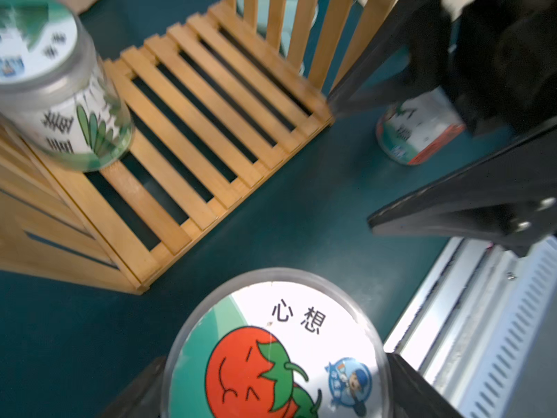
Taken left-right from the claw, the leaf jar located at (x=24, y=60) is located 6.0in left.
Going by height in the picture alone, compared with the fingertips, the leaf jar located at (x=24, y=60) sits higher.
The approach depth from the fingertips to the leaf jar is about 4.2in.
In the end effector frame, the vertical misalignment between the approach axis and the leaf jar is 4.3in up.
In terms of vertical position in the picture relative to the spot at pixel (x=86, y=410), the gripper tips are further up.
